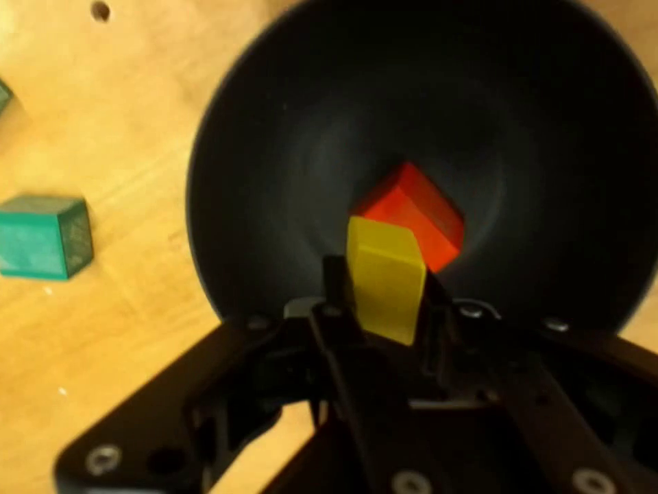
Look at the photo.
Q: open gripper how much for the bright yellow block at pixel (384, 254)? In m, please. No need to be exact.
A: about 0.02 meters
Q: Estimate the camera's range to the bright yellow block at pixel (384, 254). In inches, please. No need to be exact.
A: about 6 inches
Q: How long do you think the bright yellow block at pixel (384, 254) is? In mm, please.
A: about 35 millimeters
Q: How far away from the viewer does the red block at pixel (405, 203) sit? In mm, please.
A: about 210 millimeters
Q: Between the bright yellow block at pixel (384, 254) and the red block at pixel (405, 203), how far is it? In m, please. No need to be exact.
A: about 0.07 meters
